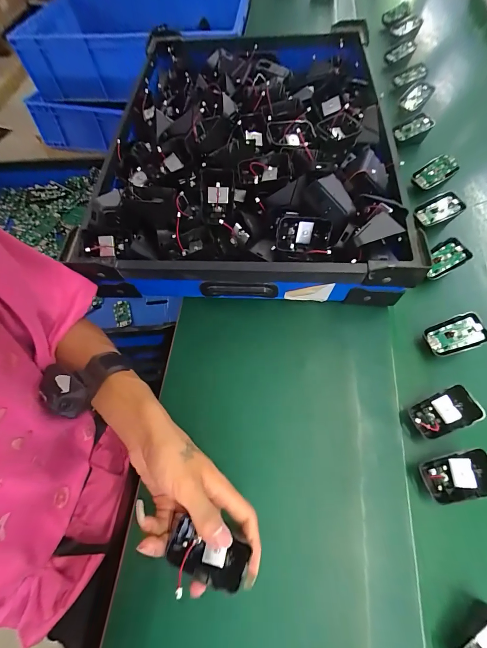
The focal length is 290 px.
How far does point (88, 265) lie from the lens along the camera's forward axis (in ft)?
1.195

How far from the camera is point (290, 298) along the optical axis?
0.409 metres

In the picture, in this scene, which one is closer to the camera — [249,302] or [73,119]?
[249,302]

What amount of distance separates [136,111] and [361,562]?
2.496 feet

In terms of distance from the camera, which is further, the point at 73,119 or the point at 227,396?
the point at 73,119

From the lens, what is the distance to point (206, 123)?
1.419 ft

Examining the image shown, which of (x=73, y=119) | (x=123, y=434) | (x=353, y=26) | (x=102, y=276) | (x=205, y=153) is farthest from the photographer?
(x=73, y=119)

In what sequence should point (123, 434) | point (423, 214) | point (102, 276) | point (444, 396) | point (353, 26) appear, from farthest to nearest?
point (353, 26) > point (423, 214) > point (102, 276) > point (444, 396) > point (123, 434)

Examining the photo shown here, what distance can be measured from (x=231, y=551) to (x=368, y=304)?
33.6 cm

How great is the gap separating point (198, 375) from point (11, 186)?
718 mm

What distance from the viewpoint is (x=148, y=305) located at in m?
0.595

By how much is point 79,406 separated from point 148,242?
218 millimetres

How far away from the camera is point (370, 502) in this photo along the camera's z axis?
13.03 inches

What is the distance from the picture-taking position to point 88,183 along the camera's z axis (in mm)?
696

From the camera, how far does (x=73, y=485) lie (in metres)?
0.374

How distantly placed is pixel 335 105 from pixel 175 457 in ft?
1.864

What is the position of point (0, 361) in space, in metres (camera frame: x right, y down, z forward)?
(-0.216, 0.033, 0.259)

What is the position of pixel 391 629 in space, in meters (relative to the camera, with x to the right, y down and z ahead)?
(0.144, 0.298, 0.283)

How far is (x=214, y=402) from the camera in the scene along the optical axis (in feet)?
1.355

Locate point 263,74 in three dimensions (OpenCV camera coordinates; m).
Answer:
(0.038, -0.471, 0.550)

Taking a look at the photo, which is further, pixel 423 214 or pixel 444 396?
pixel 423 214

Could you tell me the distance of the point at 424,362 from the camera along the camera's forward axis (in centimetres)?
42.5

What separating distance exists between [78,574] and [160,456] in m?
0.303
